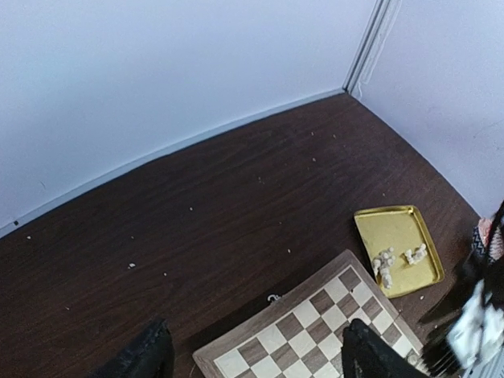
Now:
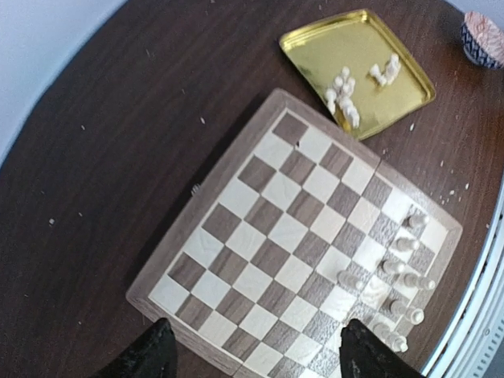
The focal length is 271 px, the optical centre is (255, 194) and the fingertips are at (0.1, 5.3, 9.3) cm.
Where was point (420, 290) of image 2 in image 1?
out of view
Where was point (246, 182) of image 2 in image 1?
[314, 305]
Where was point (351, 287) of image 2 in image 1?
out of view
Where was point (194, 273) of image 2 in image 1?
[258, 355]
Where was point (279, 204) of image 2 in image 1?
[330, 326]
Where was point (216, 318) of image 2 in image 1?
out of view
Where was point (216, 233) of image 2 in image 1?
[284, 332]
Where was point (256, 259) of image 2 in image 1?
[305, 357]
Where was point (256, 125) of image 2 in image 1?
[330, 269]
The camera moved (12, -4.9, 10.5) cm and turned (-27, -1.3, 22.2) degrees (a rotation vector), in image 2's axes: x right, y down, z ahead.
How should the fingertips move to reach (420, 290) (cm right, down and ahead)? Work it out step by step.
Match in image 1: out of view, so can't triangulate
Depth by eye: about 25.5 cm
Right of the camera: about 18.6 cm
Down from the camera: about 10.8 cm
From the fingertips = (right, down, depth) - fingertips = (18.6, 10.8, 25.5) - (0.1, 5.3, 9.3) = (18.5, 5.5, 16.2) cm
If I closed now, would that point be between the fingertips? no
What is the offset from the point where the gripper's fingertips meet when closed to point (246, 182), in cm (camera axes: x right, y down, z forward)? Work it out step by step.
Match in image 1: (314, 305)
Lens distortion: too large to triangulate
Depth by eye: about 27.3 cm
Right of the camera = (x - centre x) * depth / focal length = (246 - 255) * 27.3 / 271 = -0.9 cm
Down from the camera = (y - centre y) * depth / focal length = (182 - 194) * 27.3 / 271 = -1.2 cm
From the fingertips = (right, down, depth) - fingertips = (-0.9, -1.2, 27.3) - (0.1, 5.3, 9.3) = (-1.0, -6.5, 18.0) cm
If I closed now, would that point be between the fingertips? no
